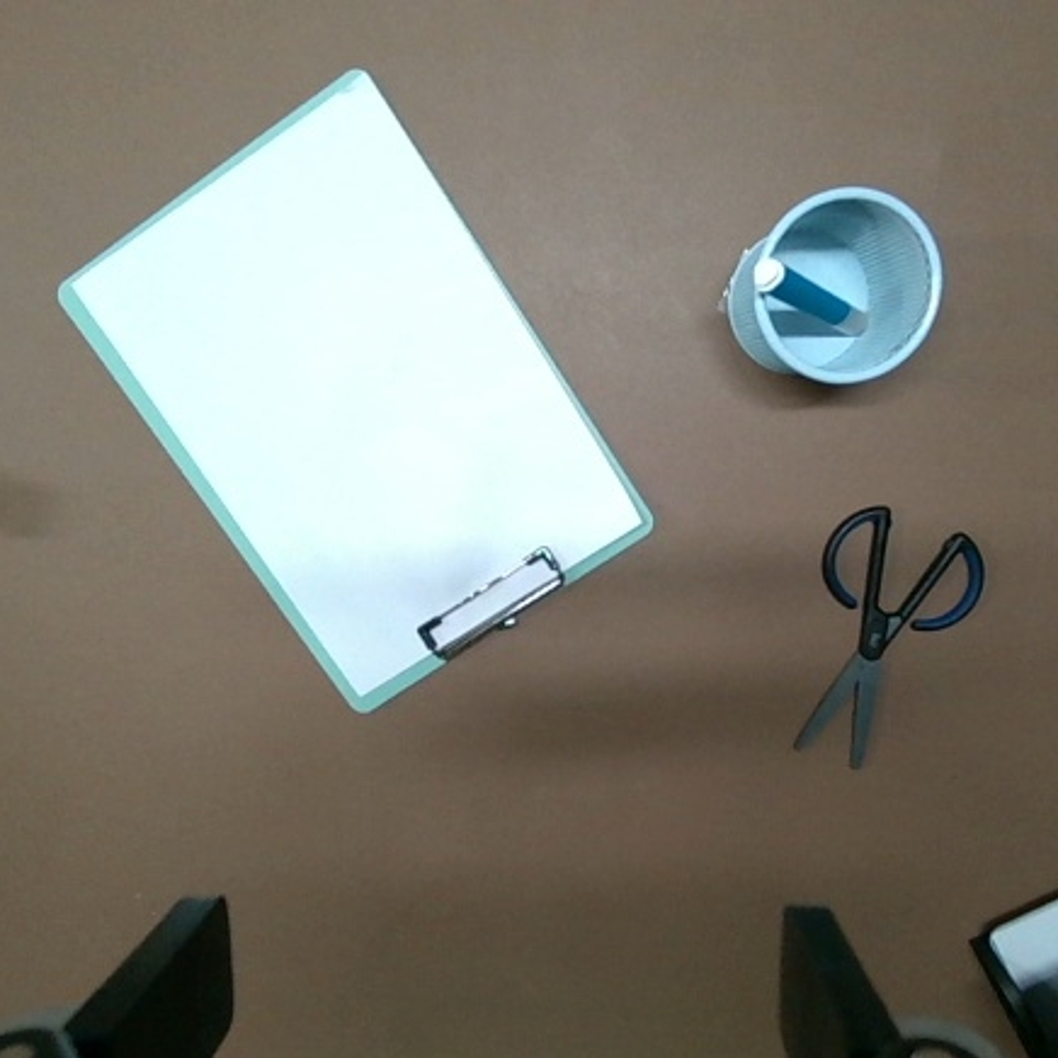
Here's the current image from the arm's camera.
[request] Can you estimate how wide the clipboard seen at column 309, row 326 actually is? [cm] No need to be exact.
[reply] 22 cm
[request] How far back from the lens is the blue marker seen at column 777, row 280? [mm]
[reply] 442 mm
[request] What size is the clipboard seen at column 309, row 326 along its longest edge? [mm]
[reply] 308 mm
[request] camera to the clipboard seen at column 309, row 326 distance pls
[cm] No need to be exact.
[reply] 55 cm
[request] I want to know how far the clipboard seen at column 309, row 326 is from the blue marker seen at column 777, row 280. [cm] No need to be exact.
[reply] 27 cm
